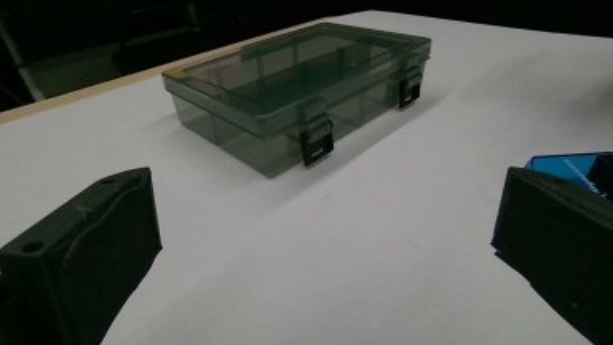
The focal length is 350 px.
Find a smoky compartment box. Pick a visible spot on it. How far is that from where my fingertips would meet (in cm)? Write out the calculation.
Where the fingertips would meet: at (332, 184), depth ≈ 11.2 cm
Smoky compartment box: at (272, 88), depth ≈ 28.3 cm
Forward = object depth - fingertip depth = 28.3 - 11.2 = 17.1 cm
Right of the fingertips ≈ -3.4 cm
Down from the fingertips ≈ -7.6 cm
Total distance = sqrt(forward^2 + right^2 + down^2) = sqrt(17.1^2 + (-3.4)^2 + (-7.6)^2) = 19.0 cm
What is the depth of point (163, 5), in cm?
101.7
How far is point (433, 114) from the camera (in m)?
0.302
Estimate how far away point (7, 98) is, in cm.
147.9
